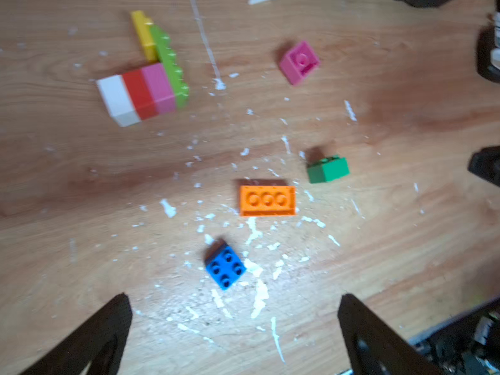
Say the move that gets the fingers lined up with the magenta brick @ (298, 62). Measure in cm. 7.4 cm to the right / 9.4 cm up
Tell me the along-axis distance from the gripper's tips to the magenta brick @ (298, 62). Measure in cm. 21.2 cm
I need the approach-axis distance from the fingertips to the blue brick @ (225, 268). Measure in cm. 9.3 cm
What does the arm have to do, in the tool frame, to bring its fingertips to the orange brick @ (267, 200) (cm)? 3.8 cm to the right / 3.5 cm down / 14.3 cm forward
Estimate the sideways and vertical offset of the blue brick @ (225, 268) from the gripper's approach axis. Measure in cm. 0.8 cm to the left / 7.9 cm down
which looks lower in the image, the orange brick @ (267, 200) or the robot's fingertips the robot's fingertips
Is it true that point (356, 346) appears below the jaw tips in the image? yes
